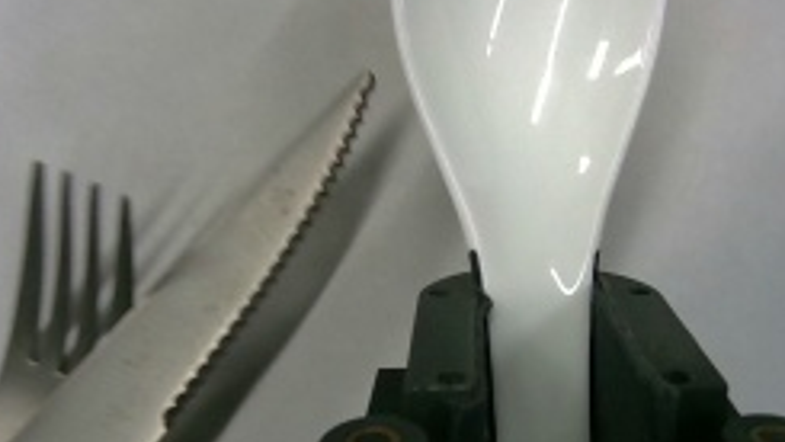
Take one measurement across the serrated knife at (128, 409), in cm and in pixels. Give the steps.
Actual size ≈ 1.9 cm
Endpoints: (82, 366), (159, 438)
Apparent size = √((159 − 82)² + (438 − 366)²) = 105 px
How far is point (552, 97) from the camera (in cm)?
8.9
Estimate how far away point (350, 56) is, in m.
0.146
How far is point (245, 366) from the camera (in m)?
0.134
